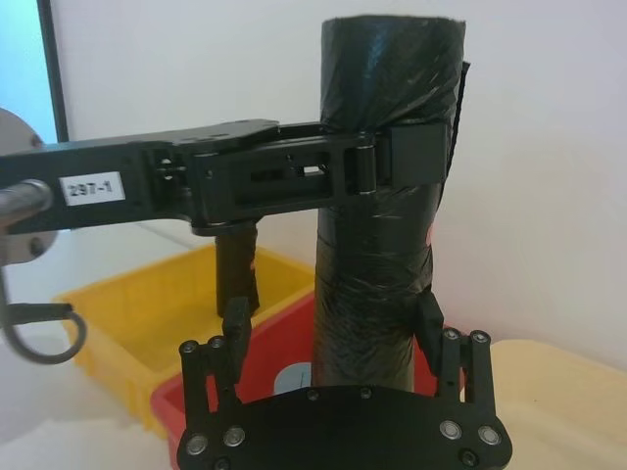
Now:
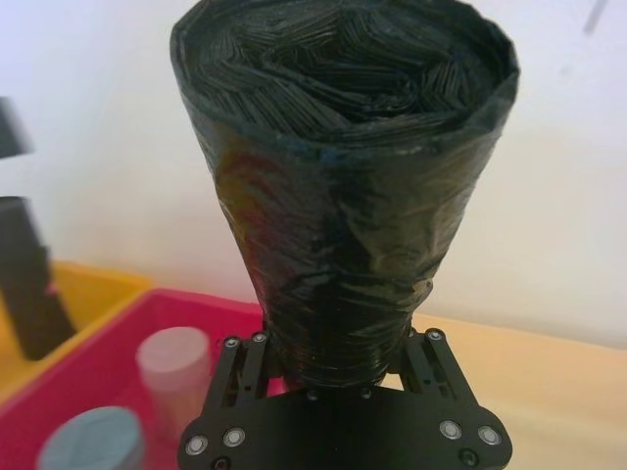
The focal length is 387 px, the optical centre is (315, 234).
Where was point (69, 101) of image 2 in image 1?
[292, 118]
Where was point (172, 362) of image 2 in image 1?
hidden
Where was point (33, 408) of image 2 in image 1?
[249, 353]
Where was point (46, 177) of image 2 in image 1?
hidden
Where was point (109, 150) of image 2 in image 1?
hidden
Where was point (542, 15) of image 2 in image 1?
out of view
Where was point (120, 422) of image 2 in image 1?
hidden
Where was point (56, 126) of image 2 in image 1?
hidden
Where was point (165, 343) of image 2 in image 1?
hidden
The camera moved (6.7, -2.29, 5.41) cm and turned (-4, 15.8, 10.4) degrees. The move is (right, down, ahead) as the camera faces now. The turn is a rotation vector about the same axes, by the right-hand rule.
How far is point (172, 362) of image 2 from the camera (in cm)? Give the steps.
In image 1: hidden, so can't triangulate
Depth ~ 27.6 cm
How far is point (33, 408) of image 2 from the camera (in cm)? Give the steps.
In image 1: (249, 353)
Lens distortion: small
With the camera's turn undone = (249, 353) rotated by (4, -15.8, -10.4) degrees = (157, 353)
Disparity in x = 157 - 33 = 124 px
Pixels from centre = 157 - 315 = -158 px
Depth = (focal length * move right - pixels from centre * move ahead) / disparity = (387 * 6.7 - (-158) * 5.41) / 124 = (2592.9 - (-854.78)) / 124 = 3447.68 / 124 = 27.8 cm
